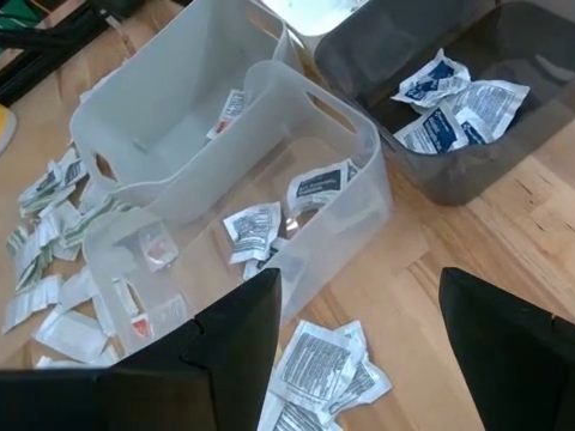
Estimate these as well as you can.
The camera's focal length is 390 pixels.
please estimate depth for the spot at <183, 262>
Give it in mm.
I'd say 352 millimeters.
please estimate depth for the spot at <356, 158>
Give it in mm.
I'd say 295 millimeters.
please estimate depth for the spot at <540, 126>
Give it in mm.
I'd say 228 millimeters.
please estimate depth for the spot at <327, 298>
Give it in mm.
I'd say 278 millimeters.
please estimate depth for the spot at <470, 58>
Give it in mm.
I'd say 307 millimeters.
please estimate depth for the spot at <407, 31>
Give it in mm.
I'd say 301 millimeters.
How far does the camera sit from the spot at <353, 152>? Give it in mm.
It's roughly 291 millimeters from the lens.
For the log: distance between the spot at <470, 58> and the spot at <183, 262>? Give it in mm.
Somewhere around 300 millimeters.
